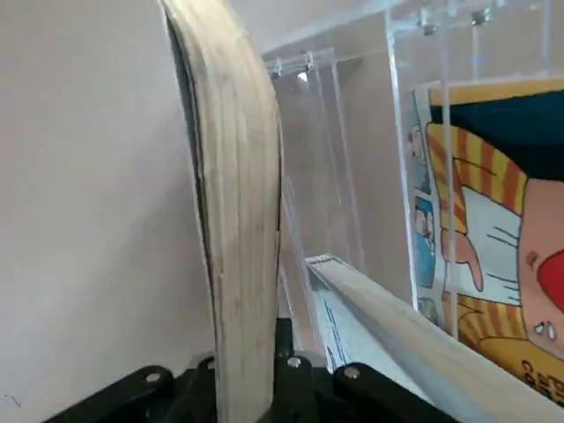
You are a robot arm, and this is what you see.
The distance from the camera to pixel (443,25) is 136 millimetres.
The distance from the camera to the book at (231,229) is 78 millimetres.
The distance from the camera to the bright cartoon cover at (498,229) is 123 millimetres.
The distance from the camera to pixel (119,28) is 268 millimetres.
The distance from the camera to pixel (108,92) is 281 millimetres.
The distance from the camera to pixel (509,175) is 112 millimetres.
